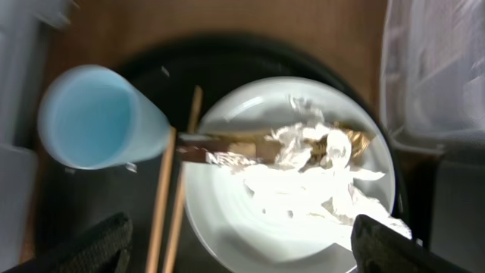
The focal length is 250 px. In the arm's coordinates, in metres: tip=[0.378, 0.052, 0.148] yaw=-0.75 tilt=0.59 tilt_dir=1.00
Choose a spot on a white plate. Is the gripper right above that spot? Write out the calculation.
White plate: at (256, 243)
Spot straight below the gripper: (257, 196)
Error right in the image ≈ -0.002 m
Error up in the image ≈ -0.047 m
Image right, in the arm's axes = (cos(yaw), sin(yaw)) = (cos(-0.75), sin(-0.75)) = (0.732, -0.682)
Image up, in the arm's axes = (-sin(yaw), cos(yaw)) = (0.682, 0.732)
Move = error right * image right + error up * image up = -0.002 * (0.732, -0.682) + (-0.047) * (0.682, 0.732) = (-0.034, -0.033) m
Goal = tip + move = (0.378, 0.052) + (-0.034, -0.033) = (0.344, 0.019) m
Distance to move = sqrt((-0.034)^2 + (-0.033)^2) = 0.047 m
Lined up (within 0.02 m)? 0.047 >= 0.02, so no
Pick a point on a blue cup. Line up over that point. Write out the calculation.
Blue cup: at (104, 127)
Spot straight below the gripper: (257, 196)
Error right in the image ≈ -0.151 m
Error up in the image ≈ 0.064 m
Image right, in the arm's axes = (cos(yaw), sin(yaw)) = (cos(-0.75), sin(-0.75)) = (0.732, -0.682)
Image up, in the arm's axes = (-sin(yaw), cos(yaw)) = (0.682, 0.732)
Move = error right * image right + error up * image up = -0.151 * (0.732, -0.682) + 0.064 * (0.682, 0.732) = (-0.067, 0.150) m
Goal = tip + move = (0.378, 0.052) + (-0.067, 0.150) = (0.311, 0.202) m
Distance to move = sqrt((-0.067)^2 + 0.150^2) = 0.164 m
Lined up before the move (within 0.02 m)? 0.164 >= 0.02, so no
